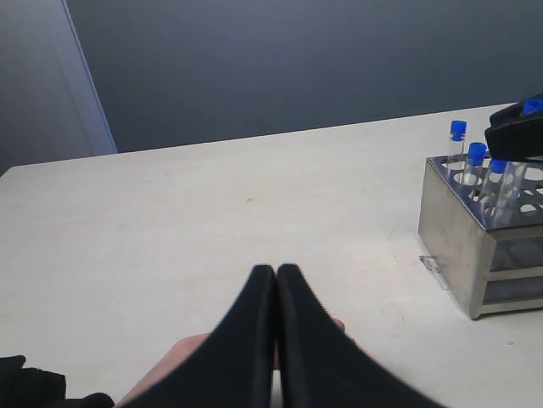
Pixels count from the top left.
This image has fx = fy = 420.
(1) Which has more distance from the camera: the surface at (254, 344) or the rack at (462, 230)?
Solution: That would be the rack at (462, 230).
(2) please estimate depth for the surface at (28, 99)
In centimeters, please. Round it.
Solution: The surface at (28, 99) sits about 94 centimetres away.
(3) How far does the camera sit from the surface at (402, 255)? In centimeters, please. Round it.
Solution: About 43 centimetres.
